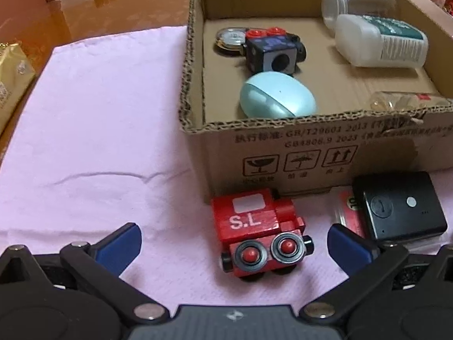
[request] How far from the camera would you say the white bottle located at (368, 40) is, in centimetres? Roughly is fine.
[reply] 22 centimetres from the camera.
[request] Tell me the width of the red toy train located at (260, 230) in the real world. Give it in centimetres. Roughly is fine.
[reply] Close to 5 centimetres.
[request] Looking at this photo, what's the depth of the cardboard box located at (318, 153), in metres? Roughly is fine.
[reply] That's 0.16 metres.
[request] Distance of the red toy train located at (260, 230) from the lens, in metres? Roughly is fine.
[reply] Looks like 0.15 metres.
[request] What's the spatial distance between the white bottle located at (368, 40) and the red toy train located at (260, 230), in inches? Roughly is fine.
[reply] That's roughly 8 inches.
